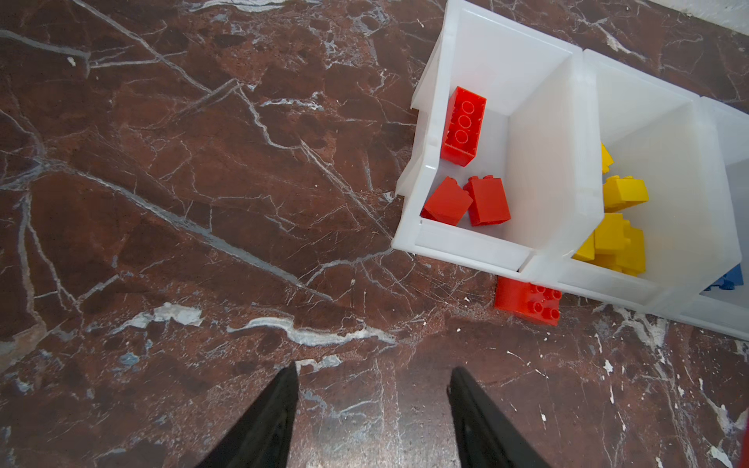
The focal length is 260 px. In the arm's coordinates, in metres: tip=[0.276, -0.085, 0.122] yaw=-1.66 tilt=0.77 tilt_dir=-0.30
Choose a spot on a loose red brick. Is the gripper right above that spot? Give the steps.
Loose red brick: at (528, 302)
Spot straight below the gripper: (340, 347)
Offset right in the image ~ 0.156 m
Offset up in the image ~ 0.029 m
Image right, in the arm's axes = (cos(yaw), sin(yaw)) = (cos(-1.66), sin(-1.66)) = (-0.089, -0.996)
Image up, in the arm's axes = (-sin(yaw), cos(yaw)) = (0.996, -0.089)
Move = offset right * image right + offset up * image up = 0.156 * (-0.089, -0.996) + 0.029 * (0.996, -0.089) = (0.015, -0.158) m
Target = tip + move = (0.276, -0.085) + (0.015, -0.158) = (0.291, -0.243) m
Distance to move = sqrt(0.015**2 + (-0.158)**2) = 0.159 m
Lined up (within 0.02 m)? 0.159 >= 0.02, so no
